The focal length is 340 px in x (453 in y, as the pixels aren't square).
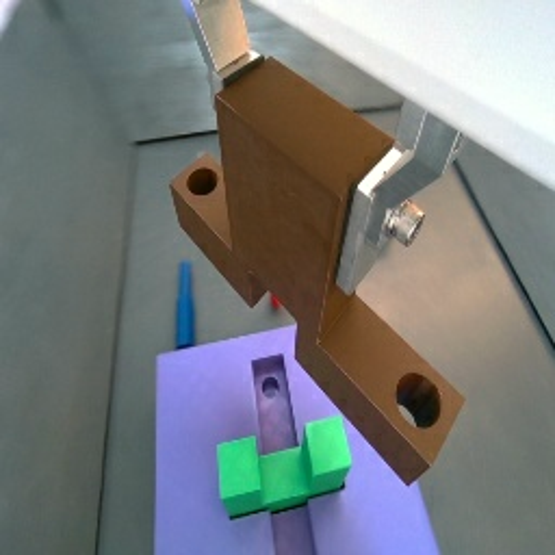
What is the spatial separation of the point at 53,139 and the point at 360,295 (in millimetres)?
451

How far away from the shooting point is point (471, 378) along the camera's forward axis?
0.398 meters

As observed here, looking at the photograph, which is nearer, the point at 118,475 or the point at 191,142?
the point at 118,475

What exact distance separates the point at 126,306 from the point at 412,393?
1.259 feet

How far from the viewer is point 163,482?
0.995 ft

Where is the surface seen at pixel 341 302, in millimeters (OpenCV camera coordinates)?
(36, 9, 173)

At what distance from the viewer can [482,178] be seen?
52.5cm

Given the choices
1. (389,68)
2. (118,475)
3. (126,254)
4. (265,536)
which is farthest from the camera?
(126,254)

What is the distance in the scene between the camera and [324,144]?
12.6 cm

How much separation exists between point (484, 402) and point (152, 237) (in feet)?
1.528

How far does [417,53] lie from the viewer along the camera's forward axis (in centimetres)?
6.6

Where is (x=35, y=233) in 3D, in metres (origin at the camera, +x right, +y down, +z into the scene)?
(-0.276, -0.041, 0.395)

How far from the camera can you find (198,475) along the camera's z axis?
30.5cm

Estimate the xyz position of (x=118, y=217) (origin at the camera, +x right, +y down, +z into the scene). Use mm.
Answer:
(-228, -70, 505)

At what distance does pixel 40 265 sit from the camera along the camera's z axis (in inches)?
15.10

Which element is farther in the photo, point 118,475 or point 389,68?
point 118,475

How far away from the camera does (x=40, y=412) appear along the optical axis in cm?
32.9

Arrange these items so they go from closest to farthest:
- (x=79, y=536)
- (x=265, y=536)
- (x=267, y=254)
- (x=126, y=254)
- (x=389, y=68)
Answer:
(x=389, y=68)
(x=267, y=254)
(x=265, y=536)
(x=79, y=536)
(x=126, y=254)

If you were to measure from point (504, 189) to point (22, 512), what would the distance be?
647 mm

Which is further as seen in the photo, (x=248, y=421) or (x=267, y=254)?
(x=248, y=421)

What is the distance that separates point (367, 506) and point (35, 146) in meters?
0.502

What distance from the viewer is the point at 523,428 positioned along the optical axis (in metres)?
0.370

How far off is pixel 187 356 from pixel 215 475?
0.097 m
